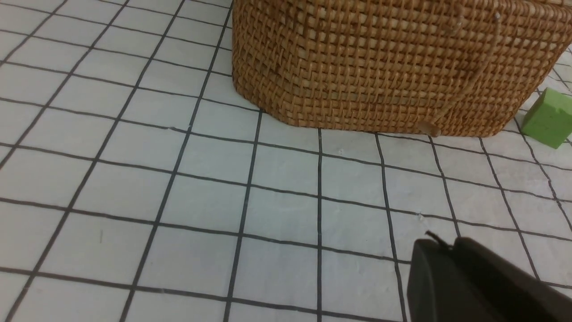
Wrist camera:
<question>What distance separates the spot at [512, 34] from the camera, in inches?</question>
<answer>10.7</answer>
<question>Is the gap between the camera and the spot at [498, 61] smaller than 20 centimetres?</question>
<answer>no</answer>
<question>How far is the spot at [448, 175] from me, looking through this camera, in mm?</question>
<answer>304</answer>
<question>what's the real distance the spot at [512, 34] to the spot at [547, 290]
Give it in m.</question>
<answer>0.238</answer>
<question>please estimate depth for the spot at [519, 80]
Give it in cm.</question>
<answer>30.3</answer>
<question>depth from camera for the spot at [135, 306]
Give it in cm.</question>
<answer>19.1</answer>
